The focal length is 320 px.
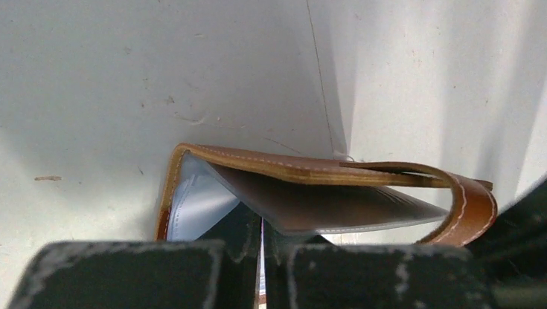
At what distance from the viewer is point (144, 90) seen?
0.113m

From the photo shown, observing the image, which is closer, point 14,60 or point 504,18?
point 14,60

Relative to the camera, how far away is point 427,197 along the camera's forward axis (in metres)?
0.247

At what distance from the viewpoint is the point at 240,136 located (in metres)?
0.141

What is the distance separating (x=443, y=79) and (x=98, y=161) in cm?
20.2

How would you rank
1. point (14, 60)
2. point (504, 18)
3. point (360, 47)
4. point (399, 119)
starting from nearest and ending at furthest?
1. point (14, 60)
2. point (360, 47)
3. point (399, 119)
4. point (504, 18)

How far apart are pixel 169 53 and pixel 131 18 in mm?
16

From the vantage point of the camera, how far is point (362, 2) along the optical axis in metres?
0.150

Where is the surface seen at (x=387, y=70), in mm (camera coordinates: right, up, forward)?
(62, 46, 175)

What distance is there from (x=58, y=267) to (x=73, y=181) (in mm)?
92

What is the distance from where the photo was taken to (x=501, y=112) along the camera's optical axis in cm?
26.4

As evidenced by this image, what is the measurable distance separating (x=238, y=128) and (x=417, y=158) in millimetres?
142

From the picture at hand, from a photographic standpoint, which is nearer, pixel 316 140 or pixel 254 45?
pixel 254 45

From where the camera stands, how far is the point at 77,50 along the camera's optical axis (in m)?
0.098

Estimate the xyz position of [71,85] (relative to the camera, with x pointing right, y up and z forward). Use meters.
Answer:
(-0.065, 0.022, 0.101)

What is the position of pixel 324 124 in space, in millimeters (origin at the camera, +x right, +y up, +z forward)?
(26, 16, 165)

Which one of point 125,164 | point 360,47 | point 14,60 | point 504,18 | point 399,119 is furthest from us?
point 504,18

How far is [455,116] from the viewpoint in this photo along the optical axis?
229mm

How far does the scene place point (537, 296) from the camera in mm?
96

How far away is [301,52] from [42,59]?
97mm

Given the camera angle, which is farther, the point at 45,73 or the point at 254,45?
the point at 254,45

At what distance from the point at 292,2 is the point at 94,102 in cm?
8.6

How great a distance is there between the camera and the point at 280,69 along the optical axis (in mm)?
140
